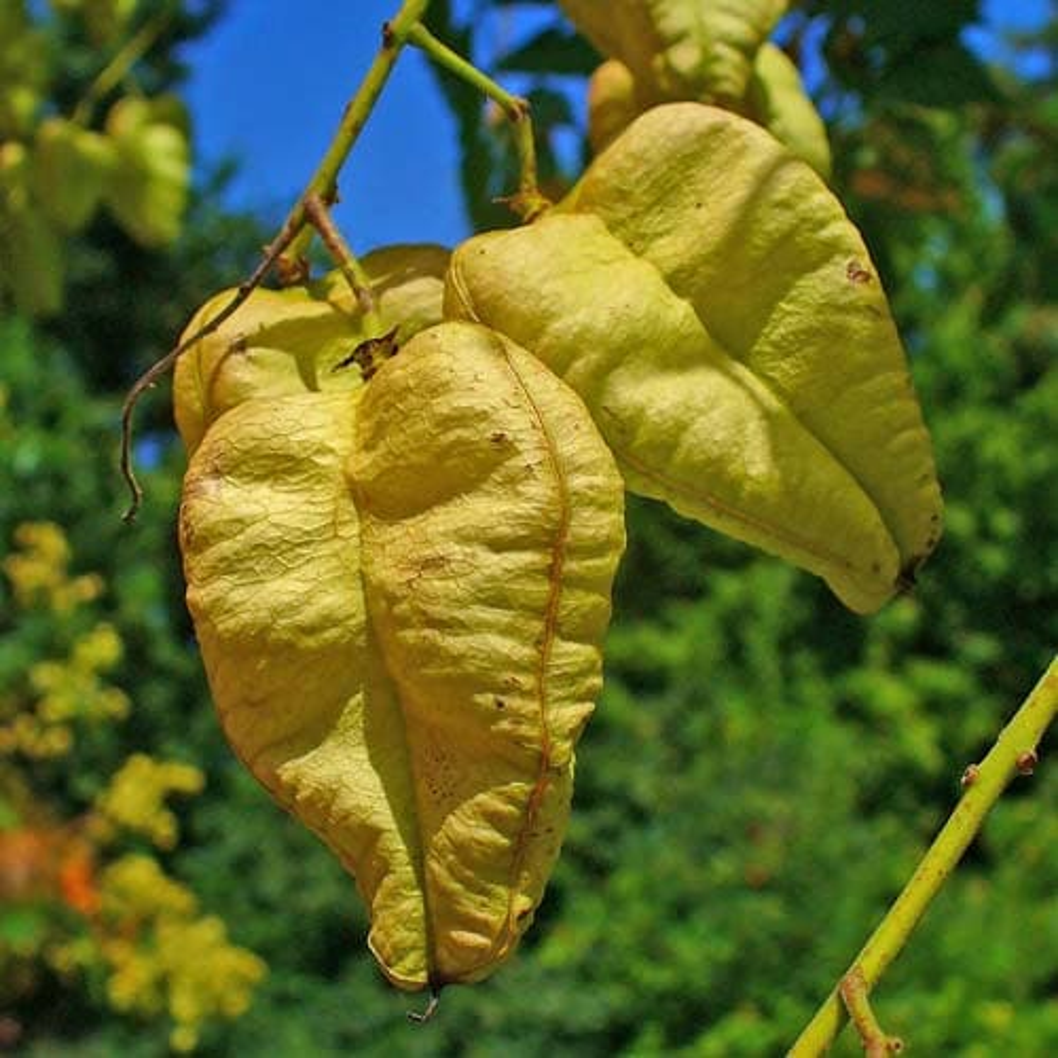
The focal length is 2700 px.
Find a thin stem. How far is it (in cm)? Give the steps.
Position in the image: (180, 352)
Edges: (123, 519), (288, 219)
Size in the image = √((288 - 123)² + (519 - 219)²) = 342 px
True size ≈ 2.5 cm
Distance = focal length × true size / size in the image = 2700 × 2.5 / 342 = 19.7 cm
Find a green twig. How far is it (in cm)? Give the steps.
Position in the image: (511, 113)
Edges: (422, 24), (549, 206)
Size in the image = √((549 - 422)² + (206 - 24)²) = 222 px
True size ≈ 1.8 cm
Distance = focal length × true size / size in the image = 2700 × 1.8 / 222 = 21.9 cm
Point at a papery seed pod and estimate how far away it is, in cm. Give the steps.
Position in the image: (415, 629)
Edges: (396, 356), (441, 984)
Size in the image = √((441 - 396)² + (984 - 356)²) = 630 px
True size ≈ 4.3 cm
Distance = focal length × true size / size in the image = 2700 × 4.3 / 630 = 18.4 cm
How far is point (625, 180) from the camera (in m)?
0.204
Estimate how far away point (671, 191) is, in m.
0.202
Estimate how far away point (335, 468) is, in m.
0.189
